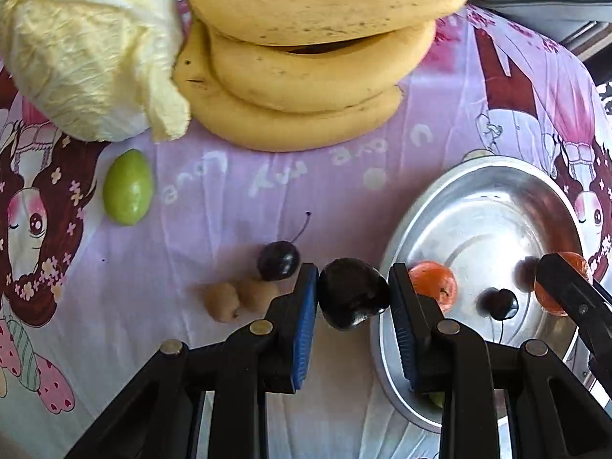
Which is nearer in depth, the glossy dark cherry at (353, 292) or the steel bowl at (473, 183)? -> The glossy dark cherry
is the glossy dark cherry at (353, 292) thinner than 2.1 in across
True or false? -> True
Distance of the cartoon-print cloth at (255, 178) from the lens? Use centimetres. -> 20.1 cm
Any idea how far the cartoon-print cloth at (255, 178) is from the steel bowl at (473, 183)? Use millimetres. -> 166 mm
